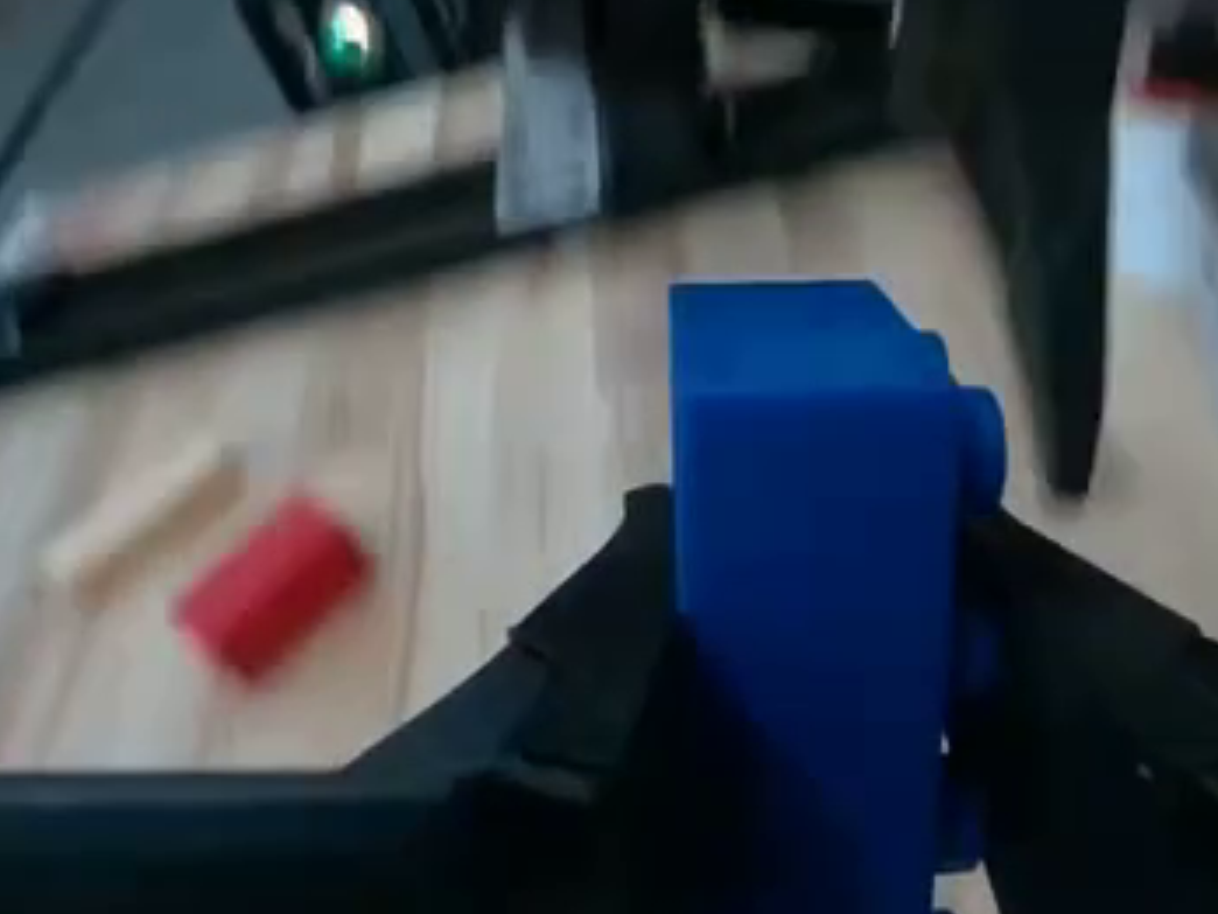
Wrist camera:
Looking from the camera, where would a wedge on the blue block at pixel (841, 449) stop it from drifting sideways into the red block at pixel (264, 593), right or left? left
Dragging a cursor across the photo from the left edge to the right edge, which would it pass first, the blue block at pixel (841, 449) or the red block at pixel (264, 593)? the red block
